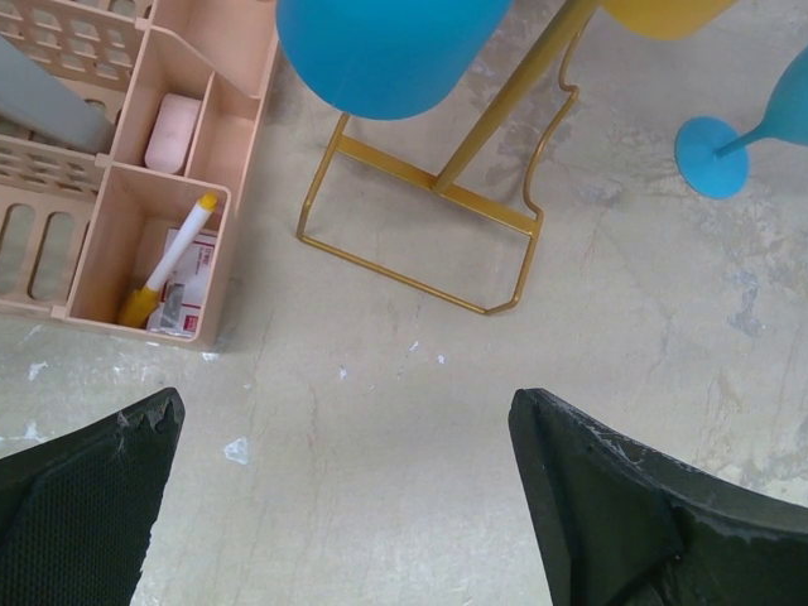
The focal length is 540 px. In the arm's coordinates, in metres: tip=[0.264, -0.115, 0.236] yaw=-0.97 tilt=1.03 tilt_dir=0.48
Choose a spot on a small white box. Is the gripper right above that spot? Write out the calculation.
Small white box: pixel (174, 318)
Going straight down, the gripper lands at: (303, 406)
Gap right in the image ≈ -0.082 m
Gap up in the image ≈ 0.054 m
Image right, in the arm's axes = (cos(yaw), sin(yaw)) = (cos(-0.97), sin(-0.97)) = (0.565, -0.825)
Image up, in the arm's axes = (-sin(yaw), cos(yaw)) = (0.825, 0.565)
Move = gap right × image right + gap up × image up = -0.082 × (0.565, -0.825) + 0.054 × (0.825, 0.565) = (-0.002, 0.098) m
Target = tip + move = (0.264, -0.115) + (-0.002, 0.098) = (0.262, -0.017) m
Length of the move = √((-0.002)² + 0.098²) = 0.098 m
Lined up (within 0.02 m)? 0.098 ≥ 0.02, so no
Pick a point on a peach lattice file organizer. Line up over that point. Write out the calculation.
Peach lattice file organizer: pixel (71, 215)
Going straight down, the gripper lands at: (303, 406)
Gap right in the image ≈ -0.152 m
Gap up in the image ≈ 0.120 m
Image right, in the arm's axes = (cos(yaw), sin(yaw)) = (cos(-0.97), sin(-0.97)) = (0.565, -0.825)
Image up, in the arm's axes = (-sin(yaw), cos(yaw)) = (0.825, 0.565)
Move = gap right × image right + gap up × image up = -0.152 × (0.565, -0.825) + 0.120 × (0.825, 0.565) = (0.013, 0.193) m
Target = tip + move = (0.264, -0.115) + (0.013, 0.193) = (0.277, 0.078) m
Length of the move = √(0.013² + 0.193²) = 0.193 m
Lined up before moving (within 0.02 m)? 0.193 ≥ 0.02, so no
